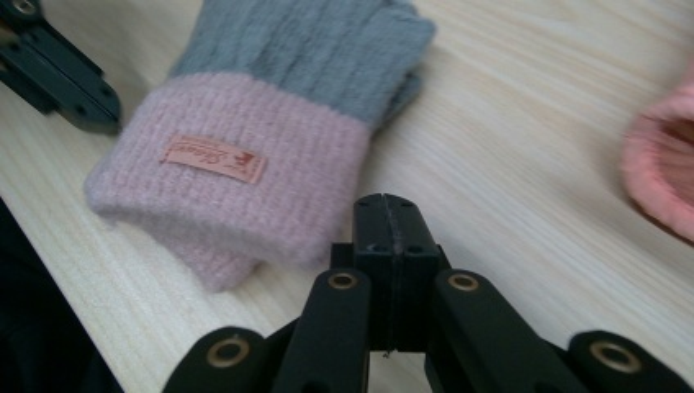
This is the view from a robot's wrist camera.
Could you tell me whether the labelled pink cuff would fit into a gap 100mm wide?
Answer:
yes
